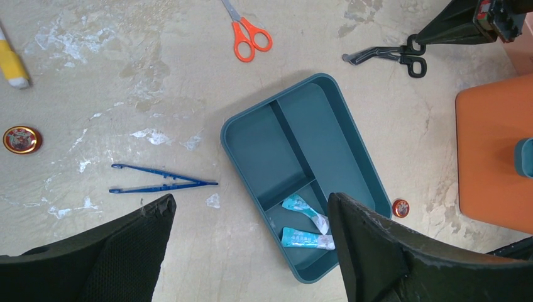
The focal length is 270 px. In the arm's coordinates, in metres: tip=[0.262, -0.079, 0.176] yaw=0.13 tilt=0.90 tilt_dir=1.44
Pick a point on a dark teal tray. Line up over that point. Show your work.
Dark teal tray: pixel (293, 144)
Spot straight below the gripper: (216, 179)
Offset right in the image ≈ 0.088 m
Offset up in the image ≈ 0.042 m
Image right, in the arm's axes = (cos(yaw), sin(yaw)) = (cos(0.13), sin(0.13)) = (0.992, 0.130)
Image up, in the arm's axes = (-sin(yaw), cos(yaw)) = (-0.130, 0.992)
Move = offset right × image right + offset up × image up = 0.088 × (0.992, 0.130) + 0.042 × (-0.130, 0.992) = (0.082, 0.053) m
New position = tip + move = (0.262, -0.079) + (0.082, 0.053) = (0.344, -0.026) m
Distance to move = √(0.082² + 0.053²) = 0.098 m
Lined up before the move (within 0.02 m)? 0.098 ≥ 0.02, so no
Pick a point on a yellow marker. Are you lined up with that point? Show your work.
Yellow marker: pixel (16, 75)
Spot straight below the gripper: (216, 179)
Offset right in the image ≈ -0.179 m
Offset up in the image ≈ 0.094 m
Image right, in the arm's axes = (cos(yaw), sin(yaw)) = (cos(0.13), sin(0.13)) = (0.992, 0.130)
Image up, in the arm's axes = (-sin(yaw), cos(yaw)) = (-0.130, 0.992)
Move = offset right × image right + offset up × image up = -0.179 × (0.992, 0.130) + 0.094 × (-0.130, 0.992) = (-0.190, 0.070) m
New position = tip + move = (0.262, -0.079) + (-0.190, 0.070) = (0.072, -0.009) m
Distance to move = √((-0.190)² + 0.070²) = 0.202 m
Lined up (within 0.02 m)? 0.202 ≥ 0.02, so no
